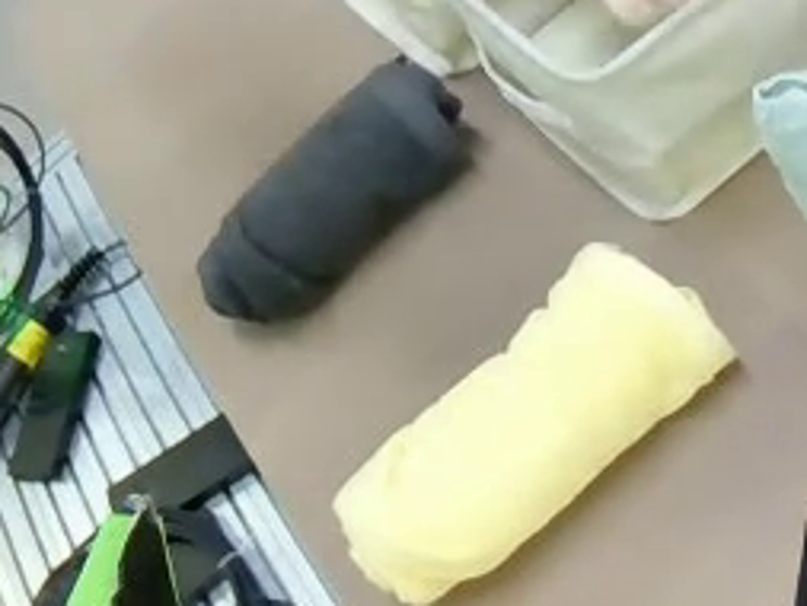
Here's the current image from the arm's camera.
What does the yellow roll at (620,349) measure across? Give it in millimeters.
84

